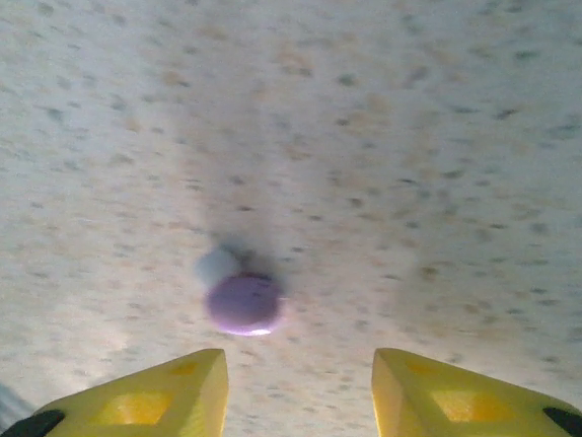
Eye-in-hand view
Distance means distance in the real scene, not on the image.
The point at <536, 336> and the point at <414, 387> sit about 37 mm from each other.
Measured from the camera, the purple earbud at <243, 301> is 107 mm away.
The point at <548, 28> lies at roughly 64 mm from the camera.
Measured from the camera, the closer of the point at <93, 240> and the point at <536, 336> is the point at <536, 336>.
